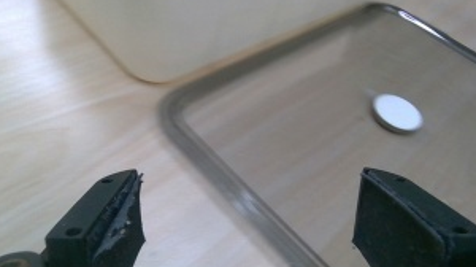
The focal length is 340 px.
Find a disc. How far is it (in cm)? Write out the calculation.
Pixel: (397, 113)
Opposite edges: (372, 98), (418, 129)
Size in the image = sqrt((418 - 372)^2 + (129 - 98)^2) = 55 px
Actual size ≈ 3.9 cm
Distance = focal length * actual size / size in the image = 340 * 3.9 / 55 = 24.1 cm
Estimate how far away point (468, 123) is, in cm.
26.8
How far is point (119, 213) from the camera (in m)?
0.084
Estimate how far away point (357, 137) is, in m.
0.237
